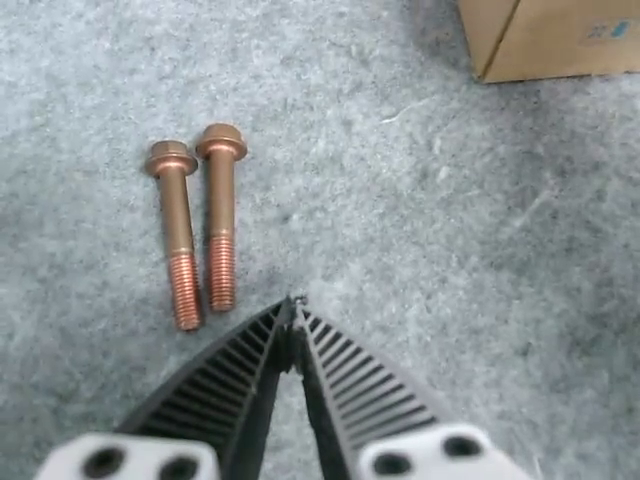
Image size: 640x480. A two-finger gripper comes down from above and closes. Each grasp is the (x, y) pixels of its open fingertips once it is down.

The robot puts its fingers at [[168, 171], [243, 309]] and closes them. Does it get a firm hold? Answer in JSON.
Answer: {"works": false, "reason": "finger_hits_object"}

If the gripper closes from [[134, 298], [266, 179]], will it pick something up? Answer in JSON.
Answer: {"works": false, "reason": "slips"}

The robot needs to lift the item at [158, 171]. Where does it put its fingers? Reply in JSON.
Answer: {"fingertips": [[100, 207], [289, 175]]}

